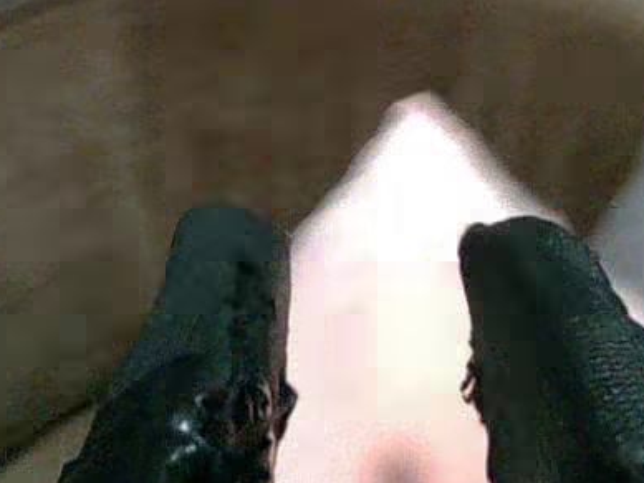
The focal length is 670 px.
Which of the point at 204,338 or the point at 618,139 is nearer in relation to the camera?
the point at 204,338

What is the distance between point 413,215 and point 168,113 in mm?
250

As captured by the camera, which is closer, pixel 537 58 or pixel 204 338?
pixel 204 338

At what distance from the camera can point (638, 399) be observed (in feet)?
0.203

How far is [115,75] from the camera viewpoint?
1.683ft

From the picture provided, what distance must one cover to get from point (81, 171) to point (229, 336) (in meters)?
0.487

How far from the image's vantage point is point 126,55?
513 millimetres

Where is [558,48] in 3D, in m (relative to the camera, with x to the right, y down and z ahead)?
(0.170, -0.138, 0.470)

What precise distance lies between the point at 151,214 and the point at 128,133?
67 millimetres

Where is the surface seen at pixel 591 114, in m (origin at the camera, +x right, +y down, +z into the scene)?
(0.187, -0.088, 0.460)

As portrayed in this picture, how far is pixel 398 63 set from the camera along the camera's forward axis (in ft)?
1.624

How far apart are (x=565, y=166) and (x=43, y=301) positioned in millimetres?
407

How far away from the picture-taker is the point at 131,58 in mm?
514

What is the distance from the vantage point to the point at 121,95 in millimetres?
515

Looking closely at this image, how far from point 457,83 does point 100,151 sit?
0.277m

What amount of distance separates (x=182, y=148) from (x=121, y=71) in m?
0.075

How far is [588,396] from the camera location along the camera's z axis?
0.063 meters

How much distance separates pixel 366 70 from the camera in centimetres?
49.9

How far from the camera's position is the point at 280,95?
51.1cm

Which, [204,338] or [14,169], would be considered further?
[14,169]

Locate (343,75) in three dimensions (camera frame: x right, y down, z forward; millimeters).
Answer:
(17, -126, 503)
